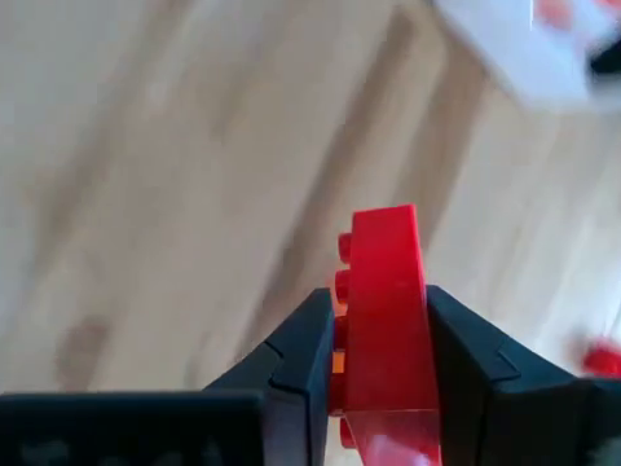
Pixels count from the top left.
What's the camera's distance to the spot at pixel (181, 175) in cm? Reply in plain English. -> I'd estimate 18.6 centimetres.
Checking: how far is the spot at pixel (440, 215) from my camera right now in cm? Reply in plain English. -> I'd estimate 25.1 centimetres.
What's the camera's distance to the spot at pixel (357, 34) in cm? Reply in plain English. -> That's 21.3 centimetres.
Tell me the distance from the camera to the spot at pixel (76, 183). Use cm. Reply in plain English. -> Somewhere near 17.0 centimetres.
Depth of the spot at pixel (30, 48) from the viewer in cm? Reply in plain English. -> The depth is 15.8 centimetres.
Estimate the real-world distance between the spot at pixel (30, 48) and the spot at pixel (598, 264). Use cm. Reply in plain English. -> The distance is about 38.9 centimetres.
